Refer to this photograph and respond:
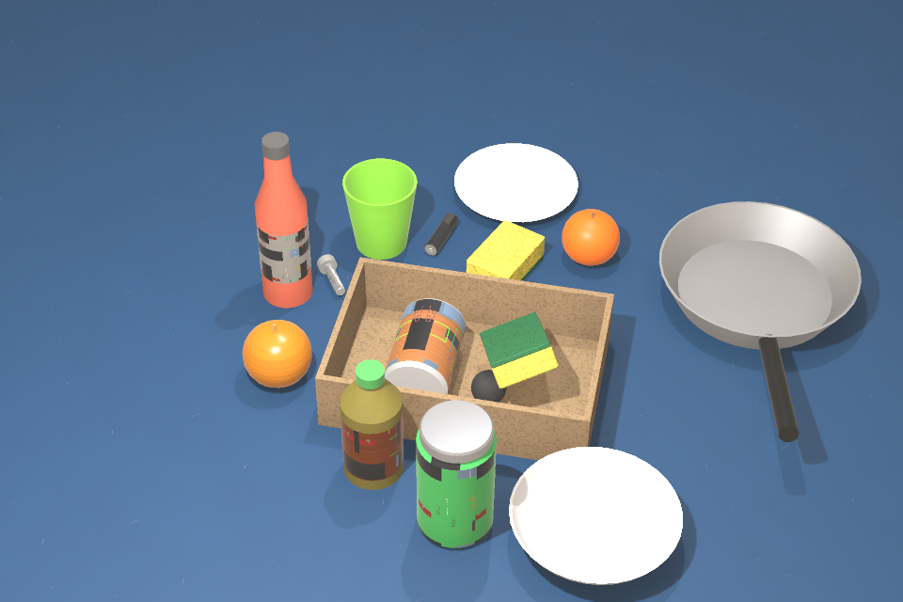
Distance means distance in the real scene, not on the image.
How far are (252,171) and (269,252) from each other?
27.3 cm

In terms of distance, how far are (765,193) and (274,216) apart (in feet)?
2.183

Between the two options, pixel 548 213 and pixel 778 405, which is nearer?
pixel 778 405

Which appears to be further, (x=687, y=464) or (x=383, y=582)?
(x=687, y=464)

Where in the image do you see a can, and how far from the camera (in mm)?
(426,346), 1748 mm

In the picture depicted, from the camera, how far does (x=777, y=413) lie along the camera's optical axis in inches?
66.76

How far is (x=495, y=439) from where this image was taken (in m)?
1.578

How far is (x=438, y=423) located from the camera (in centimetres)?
156.8

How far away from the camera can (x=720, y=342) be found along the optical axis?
1.864m

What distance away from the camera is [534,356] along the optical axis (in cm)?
171.3

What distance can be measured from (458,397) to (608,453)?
0.171 metres

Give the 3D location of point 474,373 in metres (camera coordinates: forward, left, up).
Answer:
(1.820, -0.026, -0.084)

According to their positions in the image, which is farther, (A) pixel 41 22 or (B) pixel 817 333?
(A) pixel 41 22

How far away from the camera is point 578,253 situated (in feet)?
6.315

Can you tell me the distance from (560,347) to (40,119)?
0.812 metres

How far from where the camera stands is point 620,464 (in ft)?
5.550

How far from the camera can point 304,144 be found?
212.9cm

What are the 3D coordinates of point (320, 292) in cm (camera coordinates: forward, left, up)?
(192.1, 15.9, 1.1)
